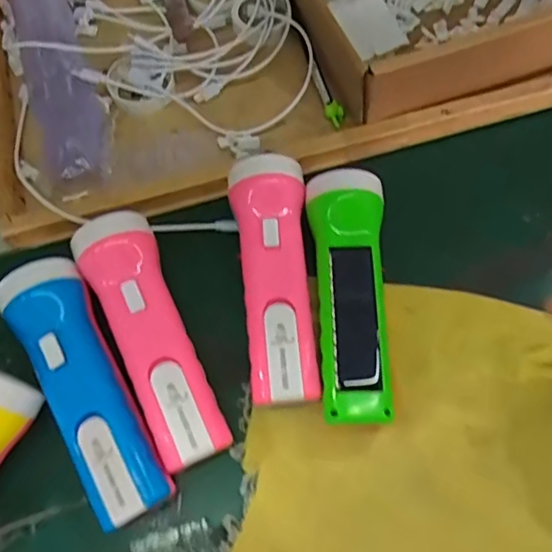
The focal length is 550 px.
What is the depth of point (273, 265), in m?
0.341
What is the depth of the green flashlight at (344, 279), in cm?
35.4
